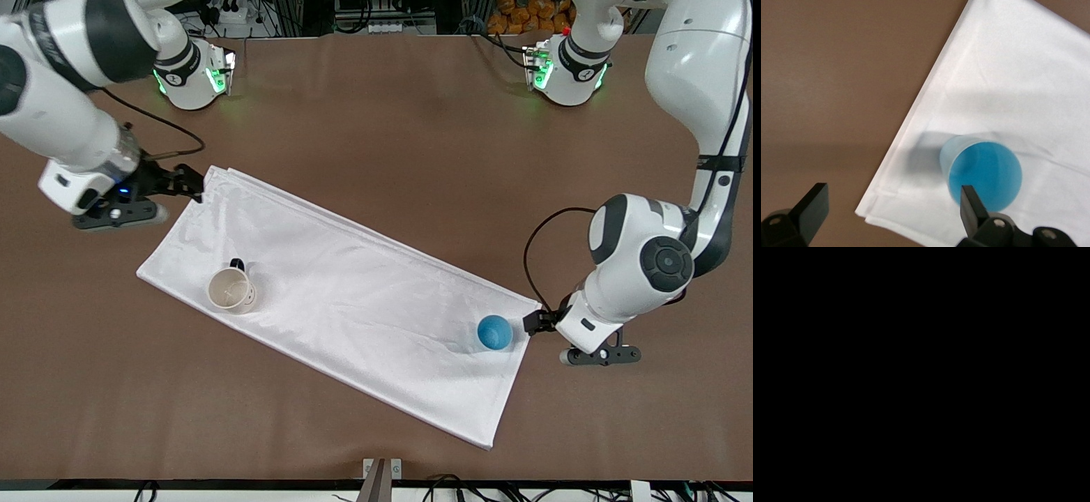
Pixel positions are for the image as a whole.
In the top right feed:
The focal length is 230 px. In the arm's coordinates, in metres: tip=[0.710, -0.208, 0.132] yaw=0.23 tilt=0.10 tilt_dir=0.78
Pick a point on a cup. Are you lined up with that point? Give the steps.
Cup: at (985, 175)
Where the gripper would land: (892, 154)
Offset right in the image ≈ 0.115 m
Offset up in the image ≈ -0.026 m
Image right, in the arm's axes = (cos(yaw), sin(yaw)) = (cos(0.23), sin(0.23)) = (0.974, 0.228)
Image up, in the arm's axes = (-sin(yaw), cos(yaw)) = (-0.228, 0.974)
Move = offset right × image right + offset up × image up = 0.115 × (0.974, 0.228) + (-0.026) × (-0.228, 0.974) = (0.118, 0.001) m
Target = tip + move = (0.710, -0.208) + (0.118, 0.001) = (0.828, -0.207) m
Distance to move = √(0.118² + 0.001²) = 0.118 m
Lined up (within 0.02 m)? 0.118 ≥ 0.02, so no
